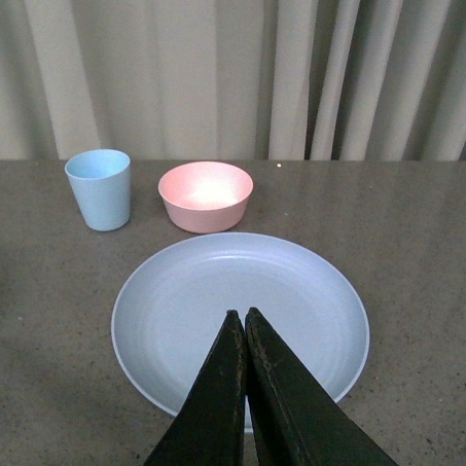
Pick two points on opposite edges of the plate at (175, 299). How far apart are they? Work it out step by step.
Real span ≈ 22.2 cm
Edges: (111, 331), (364, 309)
Apparent span = √((364 − 111)² + (331 − 309)²) = 254 px
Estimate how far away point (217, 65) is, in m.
0.579
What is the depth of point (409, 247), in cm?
48.8
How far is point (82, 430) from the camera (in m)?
0.307
